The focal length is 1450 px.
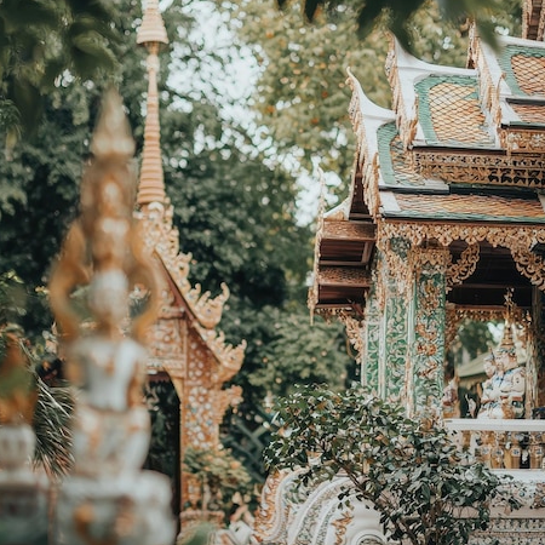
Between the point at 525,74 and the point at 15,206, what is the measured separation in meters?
10.4

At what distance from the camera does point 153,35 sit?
61.1 feet

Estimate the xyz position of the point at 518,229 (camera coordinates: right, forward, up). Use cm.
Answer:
(186, 1101, 33)

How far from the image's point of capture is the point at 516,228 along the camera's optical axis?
11.0 m

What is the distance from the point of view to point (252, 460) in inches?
751

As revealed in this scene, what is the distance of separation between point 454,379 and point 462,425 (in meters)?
5.71

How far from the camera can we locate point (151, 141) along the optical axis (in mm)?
18009

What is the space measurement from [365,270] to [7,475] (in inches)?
502

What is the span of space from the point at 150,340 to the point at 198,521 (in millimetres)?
2171

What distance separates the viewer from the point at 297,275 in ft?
73.2

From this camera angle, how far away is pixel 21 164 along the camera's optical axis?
1942cm

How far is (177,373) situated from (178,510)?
1644 millimetres

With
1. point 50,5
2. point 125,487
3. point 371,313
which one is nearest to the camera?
point 125,487

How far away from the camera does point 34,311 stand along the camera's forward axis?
1935cm

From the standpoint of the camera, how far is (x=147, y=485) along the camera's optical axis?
2.62 metres

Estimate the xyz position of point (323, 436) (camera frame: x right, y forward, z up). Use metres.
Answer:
(0.38, 10.80, -1.22)

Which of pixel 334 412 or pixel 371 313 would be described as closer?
pixel 334 412

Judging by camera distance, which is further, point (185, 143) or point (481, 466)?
point (185, 143)

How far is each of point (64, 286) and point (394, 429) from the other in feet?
26.1

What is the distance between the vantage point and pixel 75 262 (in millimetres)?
2795

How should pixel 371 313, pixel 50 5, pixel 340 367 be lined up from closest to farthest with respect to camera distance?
1. pixel 50 5
2. pixel 371 313
3. pixel 340 367

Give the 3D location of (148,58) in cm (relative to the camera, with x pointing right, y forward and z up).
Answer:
(-160, 1866, 275)

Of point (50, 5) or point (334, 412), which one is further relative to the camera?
point (334, 412)
